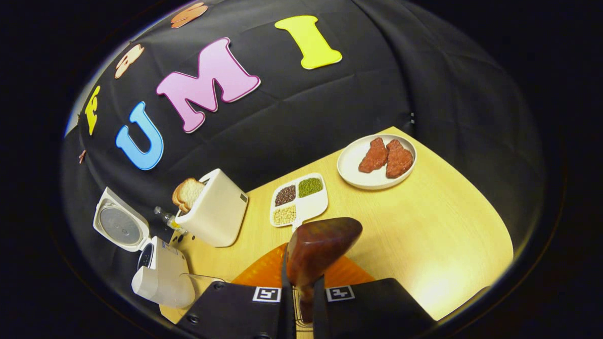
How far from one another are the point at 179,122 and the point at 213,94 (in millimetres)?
187

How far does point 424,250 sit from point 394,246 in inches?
2.16

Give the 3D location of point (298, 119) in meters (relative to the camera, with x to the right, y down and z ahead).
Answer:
(-0.009, -0.201, 0.548)

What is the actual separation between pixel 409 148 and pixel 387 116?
0.350 meters

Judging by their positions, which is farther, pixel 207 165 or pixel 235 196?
pixel 207 165

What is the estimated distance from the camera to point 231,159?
588mm

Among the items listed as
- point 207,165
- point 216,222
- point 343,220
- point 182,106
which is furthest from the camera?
point 207,165

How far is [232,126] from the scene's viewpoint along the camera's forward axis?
0.523 meters

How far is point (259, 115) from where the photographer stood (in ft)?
1.707

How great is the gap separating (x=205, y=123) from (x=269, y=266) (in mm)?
586

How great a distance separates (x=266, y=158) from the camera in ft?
1.999

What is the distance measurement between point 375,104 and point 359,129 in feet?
0.452

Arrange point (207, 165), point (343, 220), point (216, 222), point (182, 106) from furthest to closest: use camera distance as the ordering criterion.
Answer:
point (207, 165) → point (182, 106) → point (216, 222) → point (343, 220)

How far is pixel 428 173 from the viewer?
26.3 centimetres

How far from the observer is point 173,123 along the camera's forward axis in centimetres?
45.9

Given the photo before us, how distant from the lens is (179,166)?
557 millimetres

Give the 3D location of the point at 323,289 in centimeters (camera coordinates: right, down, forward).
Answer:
(1.3, 7.7, 6.7)

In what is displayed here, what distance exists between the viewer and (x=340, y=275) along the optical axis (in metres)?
0.082

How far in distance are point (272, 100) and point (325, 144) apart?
0.273 m

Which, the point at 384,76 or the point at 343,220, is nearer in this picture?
the point at 343,220

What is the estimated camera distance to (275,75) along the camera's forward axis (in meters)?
0.451

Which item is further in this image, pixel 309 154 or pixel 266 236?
pixel 309 154

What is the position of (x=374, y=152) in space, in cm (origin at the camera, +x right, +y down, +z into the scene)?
(19.0, -5.2, 38.7)
